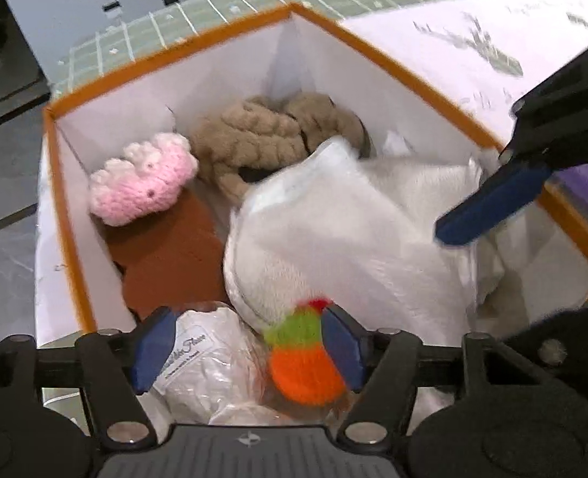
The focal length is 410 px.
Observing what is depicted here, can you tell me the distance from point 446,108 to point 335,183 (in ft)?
0.25

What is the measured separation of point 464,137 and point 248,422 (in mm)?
181

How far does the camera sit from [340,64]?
0.915ft

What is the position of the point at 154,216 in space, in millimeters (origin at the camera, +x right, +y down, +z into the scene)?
(-97, -15, 271)

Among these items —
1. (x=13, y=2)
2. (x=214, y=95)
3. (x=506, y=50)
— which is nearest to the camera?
(x=214, y=95)

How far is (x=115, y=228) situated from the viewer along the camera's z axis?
27.1 cm

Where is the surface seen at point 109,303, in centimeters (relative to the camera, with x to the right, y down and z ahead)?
(-10.1, 3.7, 20.6)

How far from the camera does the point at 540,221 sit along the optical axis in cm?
18.0

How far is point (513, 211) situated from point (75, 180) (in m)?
0.26

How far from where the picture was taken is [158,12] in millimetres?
552

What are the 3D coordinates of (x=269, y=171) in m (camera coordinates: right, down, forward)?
(-0.018, -0.049, 0.293)

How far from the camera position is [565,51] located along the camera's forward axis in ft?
1.41

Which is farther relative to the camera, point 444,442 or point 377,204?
point 377,204

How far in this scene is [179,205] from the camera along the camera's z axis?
0.27 meters

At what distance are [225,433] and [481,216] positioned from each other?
0.439ft

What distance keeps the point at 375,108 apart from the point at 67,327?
28.0 centimetres

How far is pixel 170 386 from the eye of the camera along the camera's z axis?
7.20 inches

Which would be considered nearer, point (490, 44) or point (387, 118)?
point (387, 118)

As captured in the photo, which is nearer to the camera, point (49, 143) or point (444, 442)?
point (444, 442)

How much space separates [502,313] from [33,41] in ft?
7.07

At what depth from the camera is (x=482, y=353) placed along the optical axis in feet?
0.29

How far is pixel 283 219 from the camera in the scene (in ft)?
0.69

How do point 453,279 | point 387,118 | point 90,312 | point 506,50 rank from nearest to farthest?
point 90,312
point 453,279
point 387,118
point 506,50
